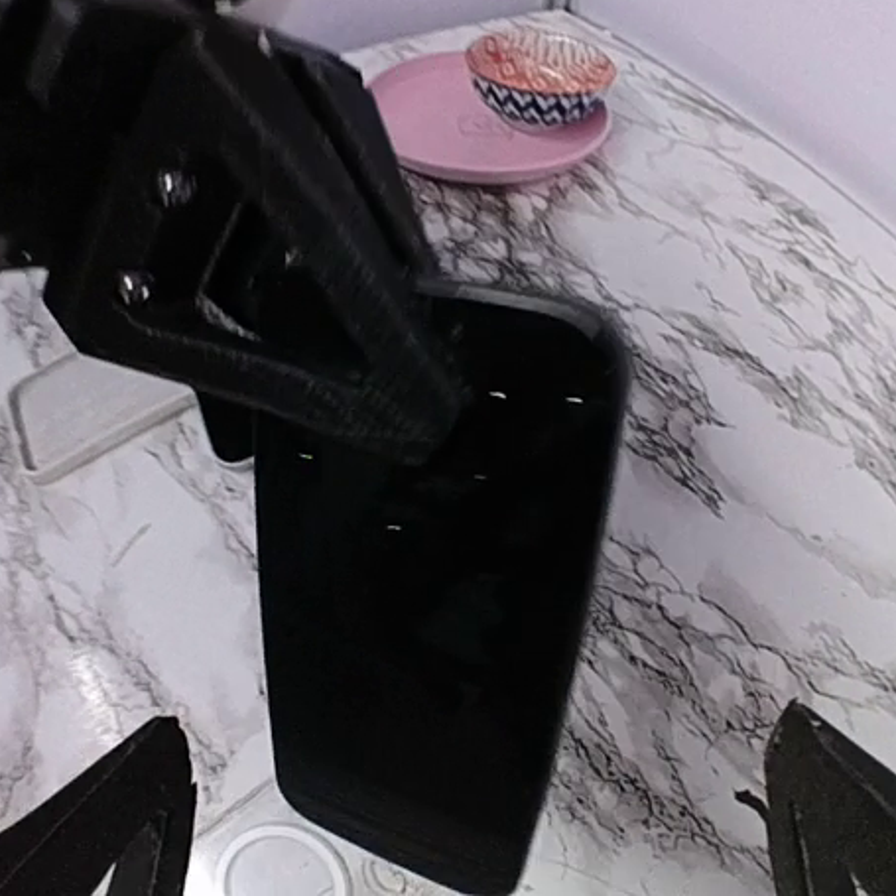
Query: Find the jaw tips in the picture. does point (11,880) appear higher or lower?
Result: Lower
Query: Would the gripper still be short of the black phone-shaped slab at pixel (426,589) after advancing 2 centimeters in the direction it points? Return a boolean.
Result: True
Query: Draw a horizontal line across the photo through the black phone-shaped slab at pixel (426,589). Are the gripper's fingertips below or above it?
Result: Below
